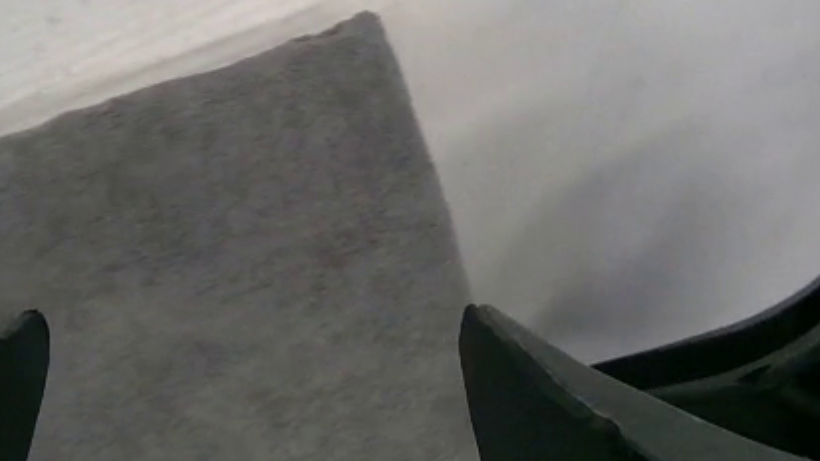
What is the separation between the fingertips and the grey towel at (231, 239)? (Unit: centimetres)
12.9 cm
